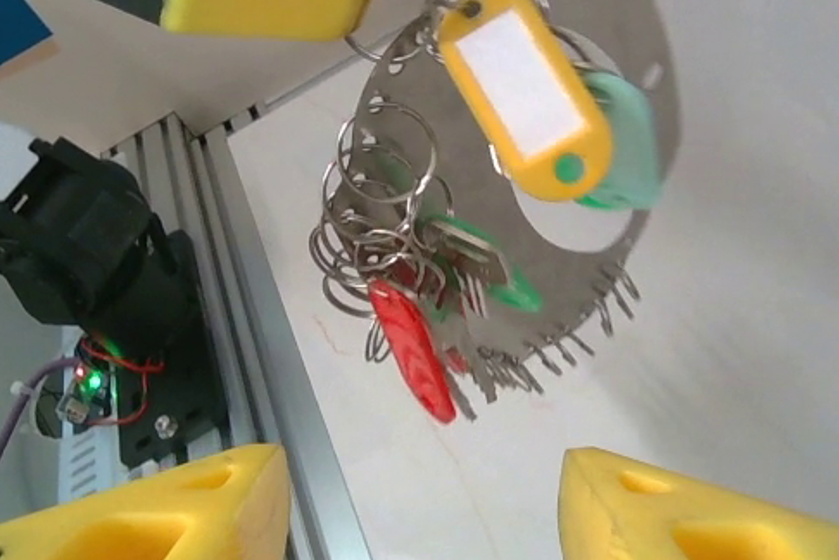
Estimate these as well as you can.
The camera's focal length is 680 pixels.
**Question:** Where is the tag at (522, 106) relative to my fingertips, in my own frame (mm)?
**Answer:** Right 20 mm; up 34 mm; forward 65 mm

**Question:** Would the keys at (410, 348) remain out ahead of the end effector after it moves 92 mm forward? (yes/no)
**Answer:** No

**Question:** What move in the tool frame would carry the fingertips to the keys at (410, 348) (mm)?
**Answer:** Left 3 mm; down 28 mm; forward 68 mm

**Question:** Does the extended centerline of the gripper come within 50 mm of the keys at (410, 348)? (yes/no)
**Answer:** Yes

